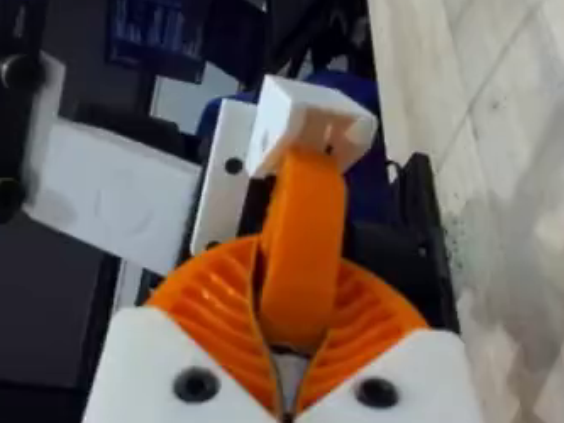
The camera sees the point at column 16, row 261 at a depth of 218.6 cm.
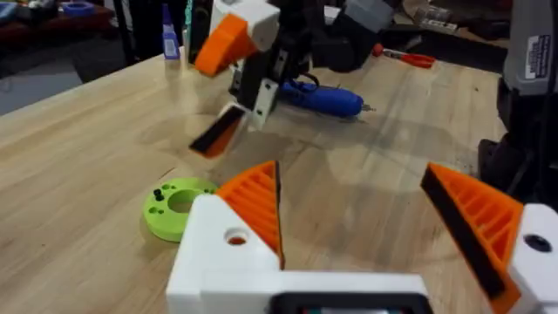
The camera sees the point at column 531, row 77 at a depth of 34.1 cm.
